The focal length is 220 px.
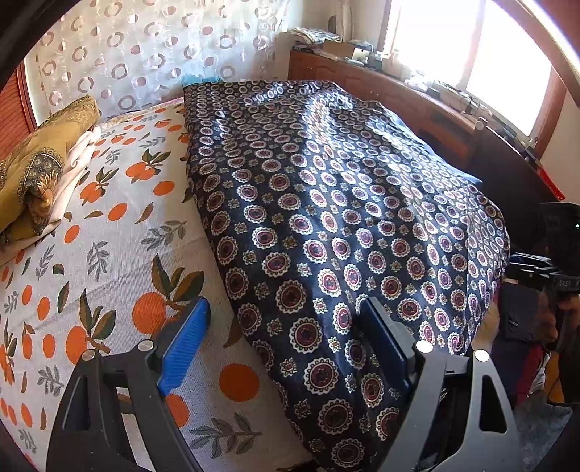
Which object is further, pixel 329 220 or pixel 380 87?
pixel 380 87

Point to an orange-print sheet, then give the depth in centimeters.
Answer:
(109, 254), 12.2 centimeters

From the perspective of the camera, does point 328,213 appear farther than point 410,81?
No

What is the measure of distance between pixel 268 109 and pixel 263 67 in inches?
76.71

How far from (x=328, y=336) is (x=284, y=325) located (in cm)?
2.0

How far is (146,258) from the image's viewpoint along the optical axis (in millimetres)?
125

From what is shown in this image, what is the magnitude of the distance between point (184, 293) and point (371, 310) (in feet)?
0.324

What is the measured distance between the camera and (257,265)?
111mm

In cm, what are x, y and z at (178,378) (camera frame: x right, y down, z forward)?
(-4.2, 5.3, 6.9)

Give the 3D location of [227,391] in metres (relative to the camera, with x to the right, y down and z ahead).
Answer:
(-0.028, 0.071, 0.088)

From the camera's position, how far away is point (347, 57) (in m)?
1.193

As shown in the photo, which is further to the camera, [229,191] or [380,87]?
[380,87]

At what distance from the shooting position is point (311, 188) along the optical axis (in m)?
0.147

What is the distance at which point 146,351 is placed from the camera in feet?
0.213

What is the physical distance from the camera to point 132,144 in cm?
21.3

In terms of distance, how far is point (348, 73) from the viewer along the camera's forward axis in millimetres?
1238

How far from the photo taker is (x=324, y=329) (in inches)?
3.67

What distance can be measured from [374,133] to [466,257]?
0.643 feet
